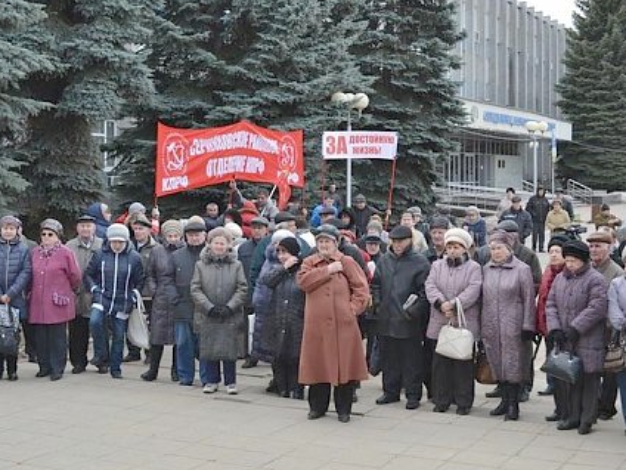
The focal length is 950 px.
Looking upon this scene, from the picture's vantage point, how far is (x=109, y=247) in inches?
427

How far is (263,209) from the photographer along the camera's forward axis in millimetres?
15692

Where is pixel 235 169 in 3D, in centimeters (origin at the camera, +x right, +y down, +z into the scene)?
(-128, -108, 1555)

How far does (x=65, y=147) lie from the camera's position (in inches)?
713

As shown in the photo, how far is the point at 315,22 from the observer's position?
898 inches

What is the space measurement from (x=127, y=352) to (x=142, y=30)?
7.88m

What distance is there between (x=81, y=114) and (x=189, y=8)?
5.63 metres

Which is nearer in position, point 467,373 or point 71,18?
point 467,373

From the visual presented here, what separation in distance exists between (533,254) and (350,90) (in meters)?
14.2

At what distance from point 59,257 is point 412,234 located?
403cm

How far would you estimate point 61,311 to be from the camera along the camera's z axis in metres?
10.7

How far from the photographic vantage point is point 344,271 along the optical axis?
8921 millimetres

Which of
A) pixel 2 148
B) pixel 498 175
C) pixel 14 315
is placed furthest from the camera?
pixel 498 175

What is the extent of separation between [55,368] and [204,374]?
1.94 meters

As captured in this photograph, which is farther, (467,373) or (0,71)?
(0,71)

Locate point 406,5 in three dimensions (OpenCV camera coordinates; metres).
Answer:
(2.89, -7.09, 29.27)

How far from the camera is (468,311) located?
907 cm

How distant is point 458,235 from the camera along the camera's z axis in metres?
9.19

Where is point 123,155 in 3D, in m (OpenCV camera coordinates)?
(-4.43, -1.84, 21.89)

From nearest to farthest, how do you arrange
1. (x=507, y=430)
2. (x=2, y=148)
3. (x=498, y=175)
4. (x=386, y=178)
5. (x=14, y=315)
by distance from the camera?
(x=507, y=430) → (x=14, y=315) → (x=2, y=148) → (x=386, y=178) → (x=498, y=175)

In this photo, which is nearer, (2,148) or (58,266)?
(58,266)

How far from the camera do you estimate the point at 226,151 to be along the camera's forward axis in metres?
15.4

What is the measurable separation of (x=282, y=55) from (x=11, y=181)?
9.01 m
